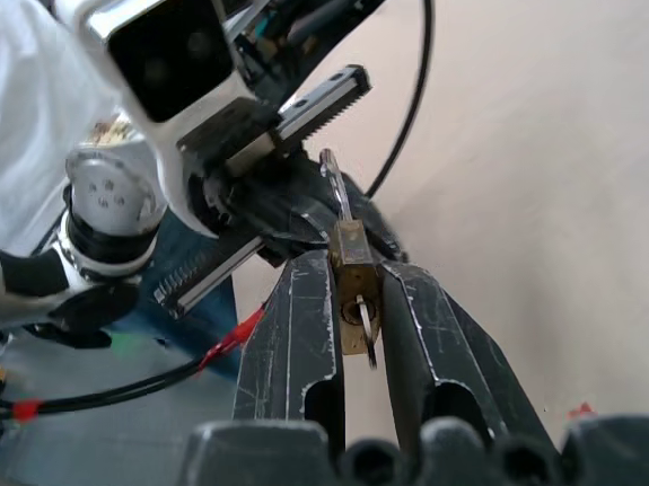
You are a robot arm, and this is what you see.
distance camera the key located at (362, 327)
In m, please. 0.10 meters
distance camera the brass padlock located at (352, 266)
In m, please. 0.09 meters
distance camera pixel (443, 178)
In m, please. 0.30 meters
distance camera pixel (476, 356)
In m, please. 0.07 meters
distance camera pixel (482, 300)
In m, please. 0.23 meters
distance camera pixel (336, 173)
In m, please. 0.16 meters
